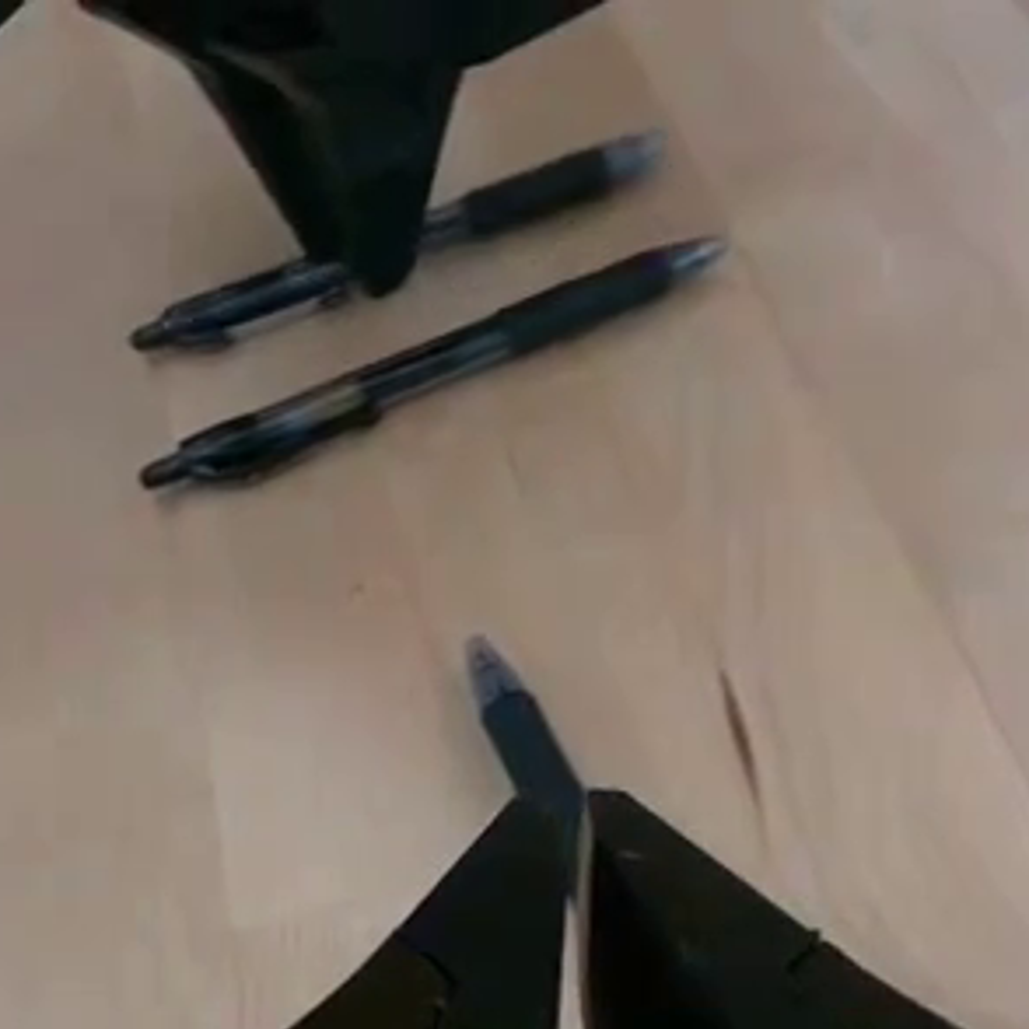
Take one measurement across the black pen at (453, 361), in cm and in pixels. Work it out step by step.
Actual size ≈ 14.1 cm
Edge pixels: (151, 485), (721, 253)
Size in the image = √((721 − 151)² + (485 − 253)²) = 615 px
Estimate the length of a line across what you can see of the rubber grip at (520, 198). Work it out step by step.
Actual size ≈ 3.8 cm
Edge pixels: (465, 218), (607, 168)
Size in the image = √((607 − 465)² + (218 − 168)²) = 151 px
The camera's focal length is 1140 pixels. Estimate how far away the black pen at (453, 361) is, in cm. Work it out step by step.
Depth = focal length × actual size / size in the image = 1140 × 14.1 / 615 = 26.1 cm
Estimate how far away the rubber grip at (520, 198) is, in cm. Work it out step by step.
Depth = focal length × actual size / size in the image = 1140 × 3.8 / 151 = 28.7 cm
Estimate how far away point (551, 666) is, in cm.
21.8
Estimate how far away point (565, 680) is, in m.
0.216
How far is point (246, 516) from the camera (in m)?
0.250
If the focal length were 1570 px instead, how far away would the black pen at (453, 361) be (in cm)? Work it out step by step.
Depth = focal length × actual size / size in the image = 1570 × 14.1 / 615 = 36.0 cm
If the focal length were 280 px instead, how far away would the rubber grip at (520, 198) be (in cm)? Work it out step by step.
Depth = focal length × actual size / size in the image = 280 × 3.8 / 151 = 7.0 cm
